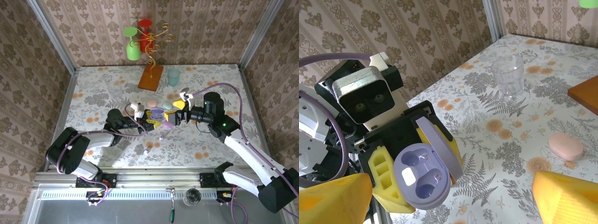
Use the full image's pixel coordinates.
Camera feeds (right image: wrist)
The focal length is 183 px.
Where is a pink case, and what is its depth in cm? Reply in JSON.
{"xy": [566, 145], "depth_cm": 33.4}
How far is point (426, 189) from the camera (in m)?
0.143
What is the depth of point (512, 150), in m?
0.398
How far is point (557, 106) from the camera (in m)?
0.433
